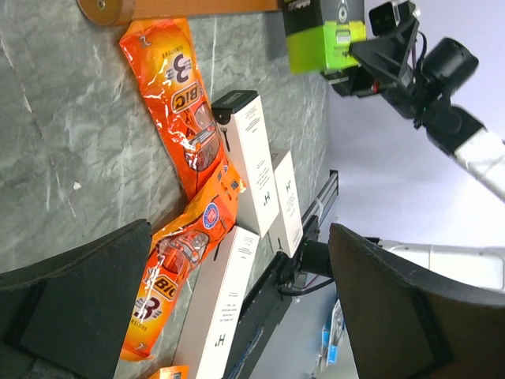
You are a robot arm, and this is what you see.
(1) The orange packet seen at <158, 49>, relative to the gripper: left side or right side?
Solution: Left.
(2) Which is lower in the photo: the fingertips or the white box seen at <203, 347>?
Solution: The white box seen at <203, 347>.
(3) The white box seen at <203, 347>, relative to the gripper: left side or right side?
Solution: Left.
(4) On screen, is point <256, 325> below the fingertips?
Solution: Yes.
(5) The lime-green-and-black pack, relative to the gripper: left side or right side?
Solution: Right.
